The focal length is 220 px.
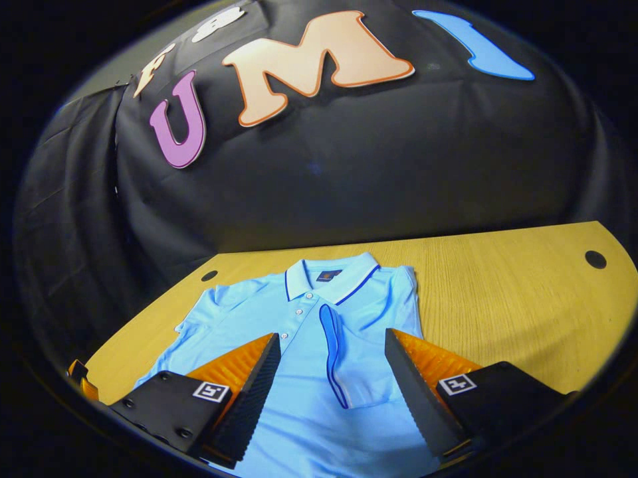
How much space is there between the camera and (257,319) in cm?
28.7

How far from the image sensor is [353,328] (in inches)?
8.80

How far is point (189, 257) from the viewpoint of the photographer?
66.3cm

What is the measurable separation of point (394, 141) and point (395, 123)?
37 mm

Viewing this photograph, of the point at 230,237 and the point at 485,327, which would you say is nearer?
the point at 485,327

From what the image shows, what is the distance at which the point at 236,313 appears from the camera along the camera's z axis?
0.314m

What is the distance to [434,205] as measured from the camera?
355 millimetres

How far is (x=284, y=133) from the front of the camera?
36.6cm

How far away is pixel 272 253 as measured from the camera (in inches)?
20.81

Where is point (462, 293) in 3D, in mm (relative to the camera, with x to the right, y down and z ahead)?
(184, 80, 222)

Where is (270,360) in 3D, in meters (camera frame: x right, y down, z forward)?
(-0.032, 0.085, 0.110)

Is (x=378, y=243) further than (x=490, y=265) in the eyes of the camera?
Yes

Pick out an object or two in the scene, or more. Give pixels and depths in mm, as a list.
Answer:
- wooden table [504,299]: 178 mm

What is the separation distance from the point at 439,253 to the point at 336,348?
0.849 ft

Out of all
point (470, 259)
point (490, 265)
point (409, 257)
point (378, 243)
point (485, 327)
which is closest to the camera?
point (485, 327)

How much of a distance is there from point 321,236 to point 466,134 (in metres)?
0.384

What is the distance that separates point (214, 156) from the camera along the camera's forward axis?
42.8cm

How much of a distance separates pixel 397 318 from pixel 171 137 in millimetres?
705
